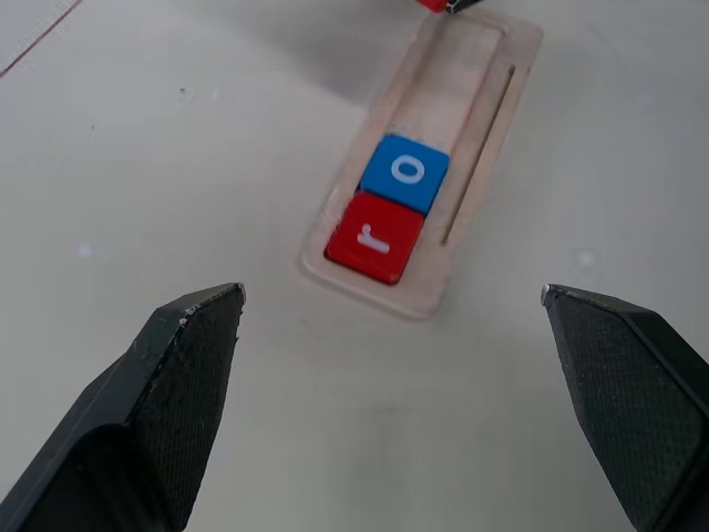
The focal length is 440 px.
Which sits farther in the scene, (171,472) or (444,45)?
(444,45)

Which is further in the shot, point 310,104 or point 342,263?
point 310,104

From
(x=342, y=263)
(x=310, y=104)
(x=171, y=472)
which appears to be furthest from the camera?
(x=310, y=104)

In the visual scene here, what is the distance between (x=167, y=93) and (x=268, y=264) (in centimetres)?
10.2

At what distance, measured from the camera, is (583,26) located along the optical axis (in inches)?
9.01

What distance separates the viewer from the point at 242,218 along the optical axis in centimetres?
18.7

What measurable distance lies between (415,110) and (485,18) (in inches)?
2.83

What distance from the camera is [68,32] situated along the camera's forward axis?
220 millimetres

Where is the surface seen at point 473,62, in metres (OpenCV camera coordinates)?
(0.059, -0.102, 0.217)

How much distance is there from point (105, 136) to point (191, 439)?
178 millimetres

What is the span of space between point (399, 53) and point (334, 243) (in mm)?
111

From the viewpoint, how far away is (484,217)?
19.0 centimetres

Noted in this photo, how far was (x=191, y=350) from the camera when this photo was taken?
7.2cm

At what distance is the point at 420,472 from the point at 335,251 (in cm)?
8.7

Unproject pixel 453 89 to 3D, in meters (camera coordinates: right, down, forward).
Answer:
(0.048, -0.087, 0.211)

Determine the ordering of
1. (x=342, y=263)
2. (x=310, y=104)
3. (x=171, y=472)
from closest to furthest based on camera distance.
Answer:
(x=171, y=472)
(x=342, y=263)
(x=310, y=104)

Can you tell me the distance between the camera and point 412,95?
0.688 feet

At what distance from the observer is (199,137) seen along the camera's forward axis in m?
0.200

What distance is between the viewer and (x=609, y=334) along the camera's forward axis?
0.076m

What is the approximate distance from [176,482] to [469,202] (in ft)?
0.512

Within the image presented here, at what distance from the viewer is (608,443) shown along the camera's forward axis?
7.6 cm

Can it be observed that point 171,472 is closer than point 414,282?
Yes

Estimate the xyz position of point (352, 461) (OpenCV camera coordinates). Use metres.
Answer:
(-0.001, 0.069, 0.154)
